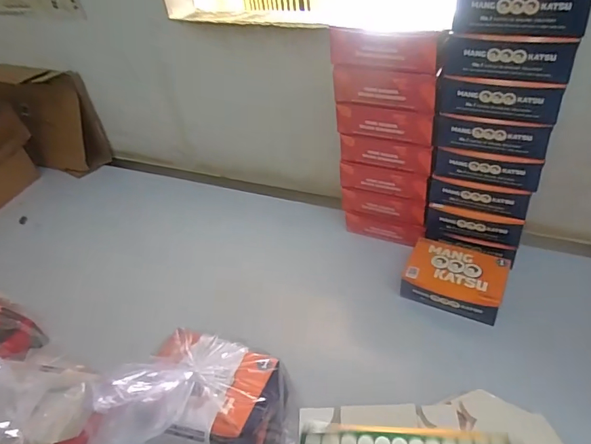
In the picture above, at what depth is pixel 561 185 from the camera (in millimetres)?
778

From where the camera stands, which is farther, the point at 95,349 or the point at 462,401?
the point at 95,349

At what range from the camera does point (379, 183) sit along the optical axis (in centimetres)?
83.7

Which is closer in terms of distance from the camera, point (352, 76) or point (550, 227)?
point (352, 76)

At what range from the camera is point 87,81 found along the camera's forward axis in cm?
119.7

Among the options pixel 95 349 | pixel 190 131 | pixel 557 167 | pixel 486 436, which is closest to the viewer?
pixel 486 436

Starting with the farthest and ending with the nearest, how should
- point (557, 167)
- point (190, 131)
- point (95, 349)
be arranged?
point (190, 131) > point (95, 349) > point (557, 167)

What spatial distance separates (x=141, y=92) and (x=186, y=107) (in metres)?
0.140

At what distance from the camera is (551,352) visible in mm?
696

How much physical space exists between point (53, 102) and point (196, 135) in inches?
16.18

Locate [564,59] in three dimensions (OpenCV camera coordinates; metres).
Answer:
(0.369, -0.222, 0.566)

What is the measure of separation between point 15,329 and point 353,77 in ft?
2.246

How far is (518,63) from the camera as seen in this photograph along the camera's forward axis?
0.587 m

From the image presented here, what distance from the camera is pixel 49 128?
1239mm

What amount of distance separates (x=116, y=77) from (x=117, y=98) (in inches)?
2.40

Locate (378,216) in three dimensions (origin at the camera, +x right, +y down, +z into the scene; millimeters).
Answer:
(174, -12, 892)

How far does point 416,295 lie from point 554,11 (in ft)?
1.572

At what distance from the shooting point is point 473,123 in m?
0.676

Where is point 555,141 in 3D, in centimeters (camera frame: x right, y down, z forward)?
(47.0, -14.5, 75.0)

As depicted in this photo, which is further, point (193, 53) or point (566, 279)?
point (193, 53)

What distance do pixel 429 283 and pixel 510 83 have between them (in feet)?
1.149

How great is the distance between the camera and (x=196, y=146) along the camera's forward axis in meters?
1.180

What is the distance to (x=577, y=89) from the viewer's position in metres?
0.689
